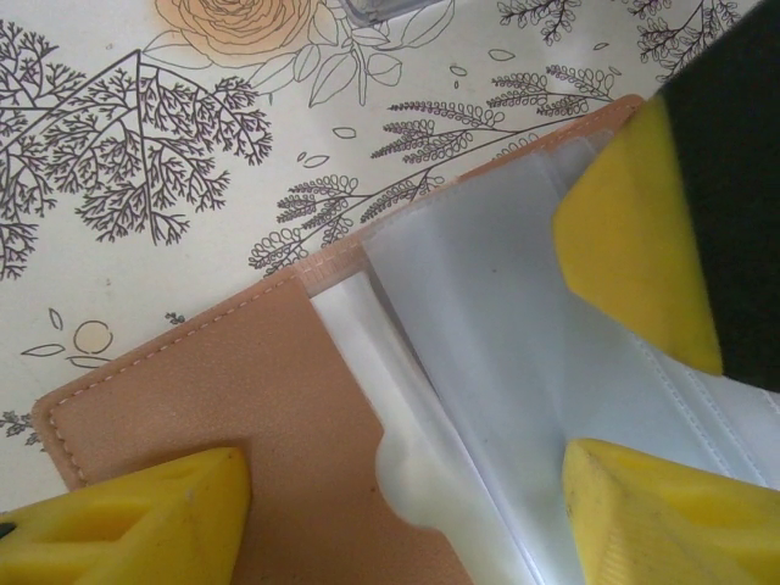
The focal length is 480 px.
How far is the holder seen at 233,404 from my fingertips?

approximately 3.8 cm

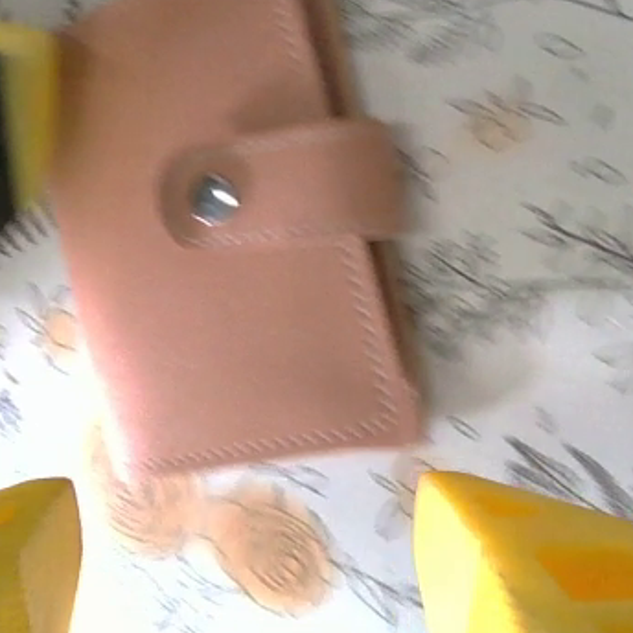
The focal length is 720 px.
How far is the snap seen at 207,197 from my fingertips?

approximately 6.6 cm

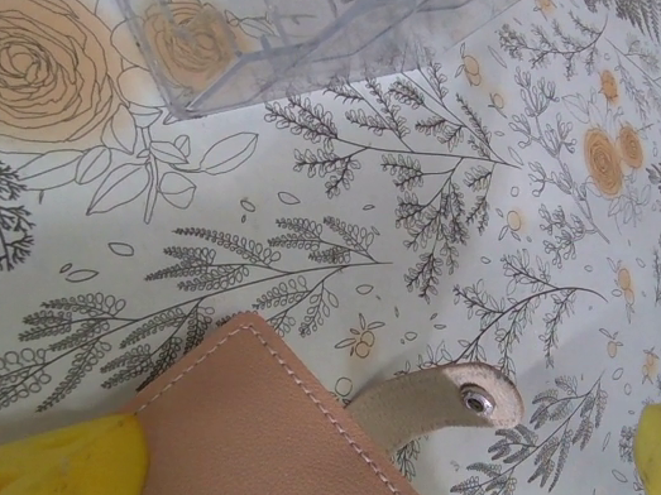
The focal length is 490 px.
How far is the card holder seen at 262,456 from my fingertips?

approximately 3.0 cm

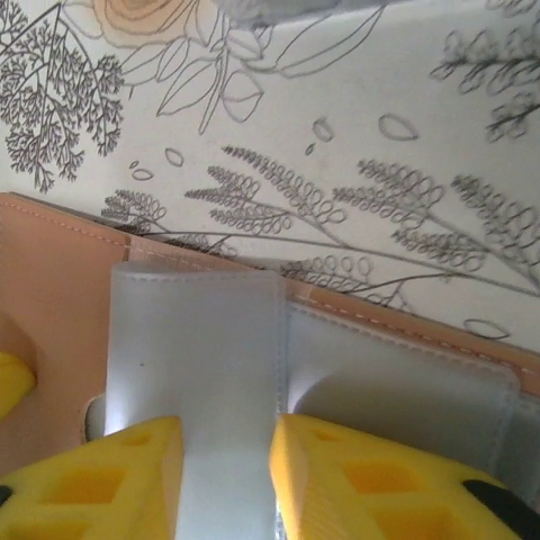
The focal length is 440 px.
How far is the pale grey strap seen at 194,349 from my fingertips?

approximately 2.1 cm

